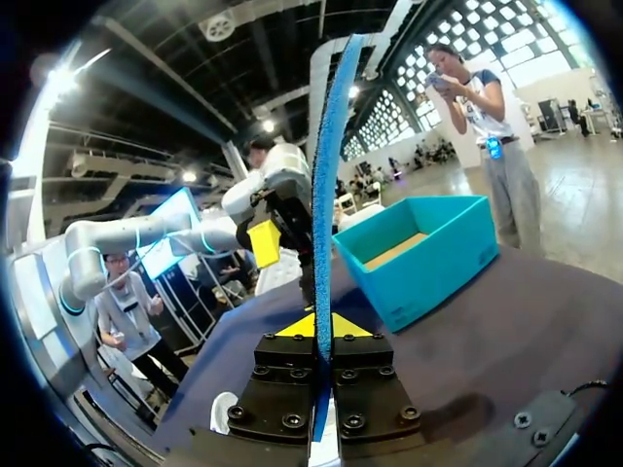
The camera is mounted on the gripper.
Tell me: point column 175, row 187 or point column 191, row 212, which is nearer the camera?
Point column 191, row 212.
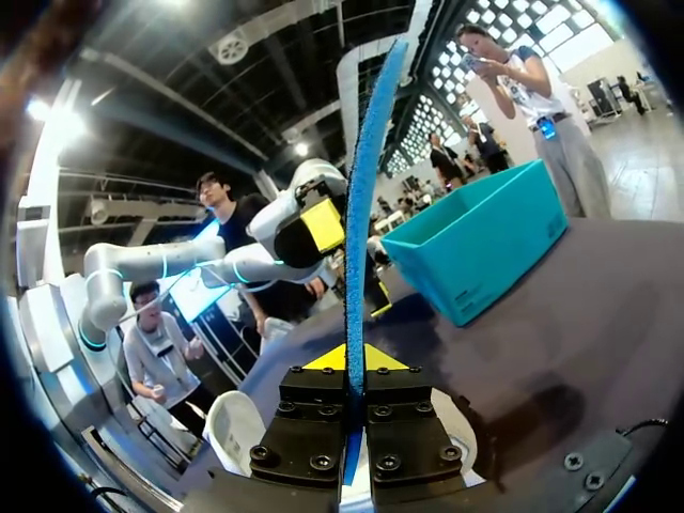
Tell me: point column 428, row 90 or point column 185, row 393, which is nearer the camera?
Point column 185, row 393.
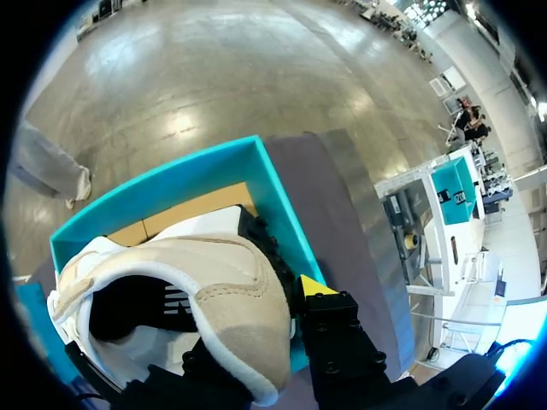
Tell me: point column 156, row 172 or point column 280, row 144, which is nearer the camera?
Point column 156, row 172.
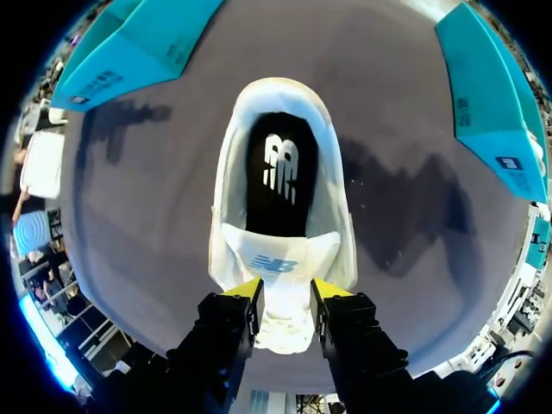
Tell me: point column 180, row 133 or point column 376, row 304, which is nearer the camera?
Point column 180, row 133.
